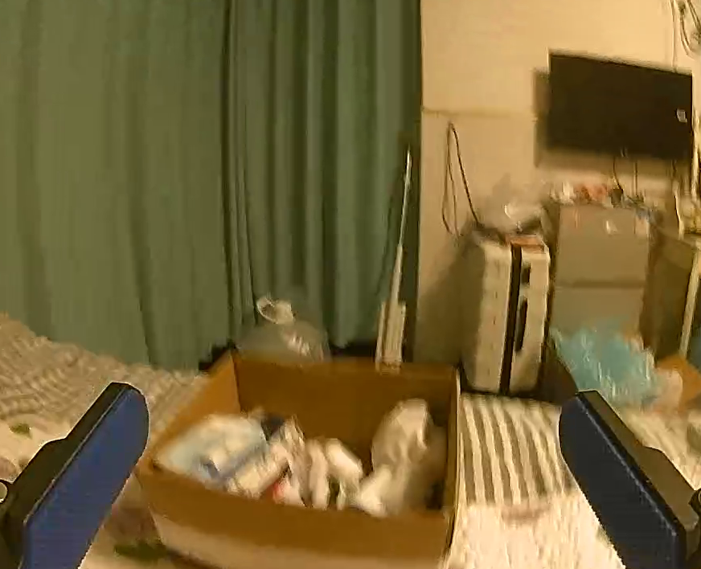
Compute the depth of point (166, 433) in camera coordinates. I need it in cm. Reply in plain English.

From the viewpoint of this photo, point (166, 433) is 32.3 cm away.

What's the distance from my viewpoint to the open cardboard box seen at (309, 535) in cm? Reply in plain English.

In camera coordinates, the open cardboard box seen at (309, 535) has a depth of 26.6 cm.

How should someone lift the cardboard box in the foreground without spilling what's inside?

Support it underneath and keep it level.

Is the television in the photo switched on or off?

The television's screen is dark, so it appears to be off.

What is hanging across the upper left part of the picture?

A long green curtain is hanging there.

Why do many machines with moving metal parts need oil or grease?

Lubrication reduces friction and wear between the parts as they move.

